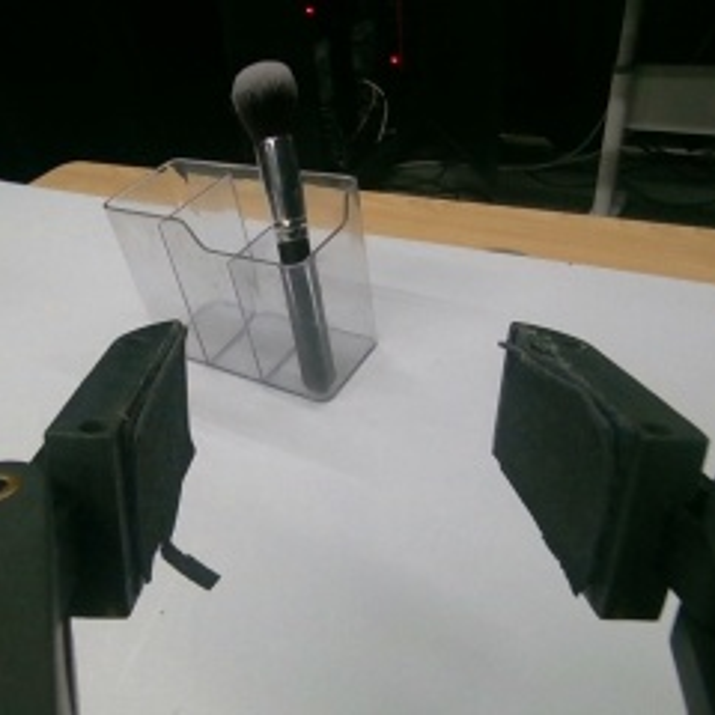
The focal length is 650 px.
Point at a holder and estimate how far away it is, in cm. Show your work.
Location: (192, 221)
Edges: (129, 267), (372, 292)
Apparent size = √((372 - 129)² + (292 - 267)²) = 244 px
Actual size ≈ 13.6 cm
Depth = focal length × actual size / apparent size = 650 × 13.6 / 244 = 36.2 cm
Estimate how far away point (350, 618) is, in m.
0.250
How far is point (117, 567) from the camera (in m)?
0.076
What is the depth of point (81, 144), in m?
1.478
